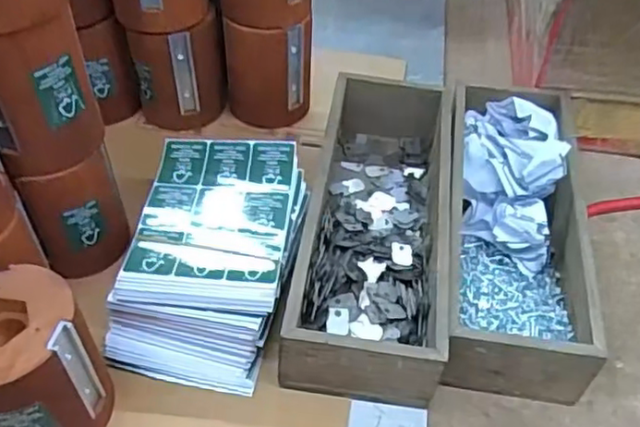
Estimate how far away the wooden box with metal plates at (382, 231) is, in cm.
49.2
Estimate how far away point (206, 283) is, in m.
0.423
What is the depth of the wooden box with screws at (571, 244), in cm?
49.5
